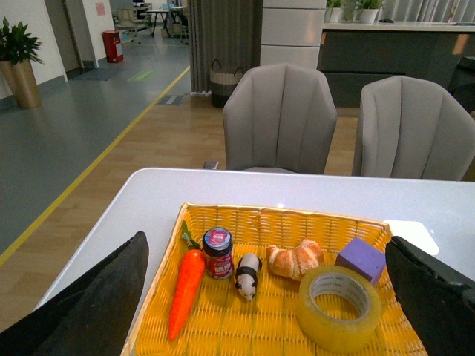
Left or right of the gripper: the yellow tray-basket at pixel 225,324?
Left, no doubt.
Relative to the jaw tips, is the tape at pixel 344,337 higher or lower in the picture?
The tape at pixel 344,337 is lower in the picture.
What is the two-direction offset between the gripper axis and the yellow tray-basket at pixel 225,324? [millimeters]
You'd move 25 millimeters to the left and 320 millimeters down.
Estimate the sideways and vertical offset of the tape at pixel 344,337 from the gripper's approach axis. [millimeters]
The sideways and vertical offset from the gripper's axis to the tape at pixel 344,337 is 127 millimeters to the right and 286 millimeters down.
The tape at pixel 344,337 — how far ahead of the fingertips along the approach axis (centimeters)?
Looks like 14.6 centimeters.
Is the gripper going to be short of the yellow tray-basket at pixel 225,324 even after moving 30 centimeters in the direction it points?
No
